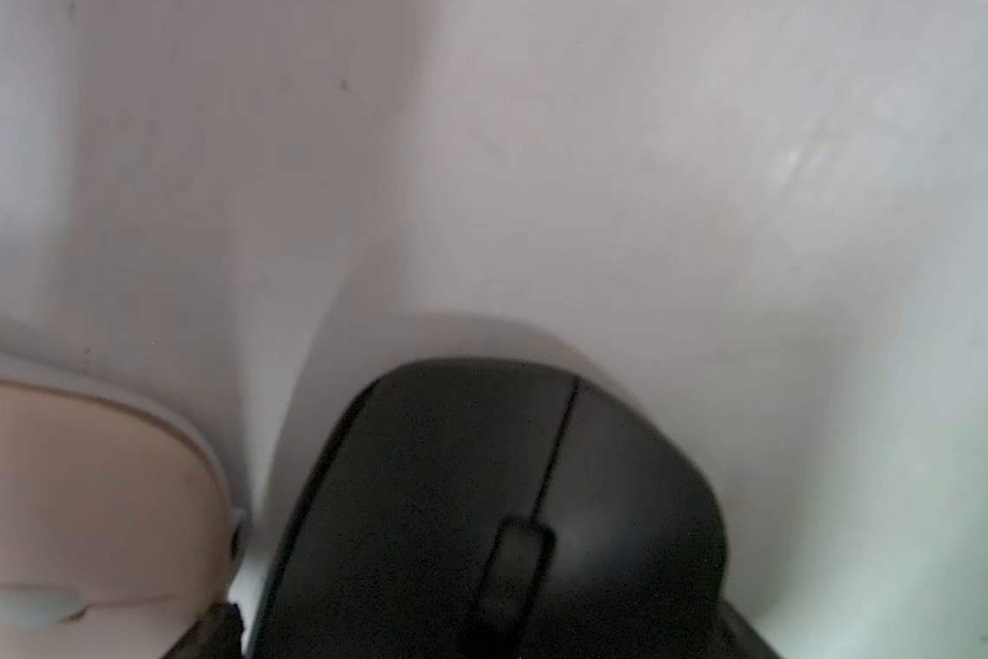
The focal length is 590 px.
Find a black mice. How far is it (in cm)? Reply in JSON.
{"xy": [486, 615], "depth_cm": 7.1}
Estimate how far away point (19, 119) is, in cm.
8.3
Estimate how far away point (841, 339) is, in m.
0.077
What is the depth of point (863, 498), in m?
0.084
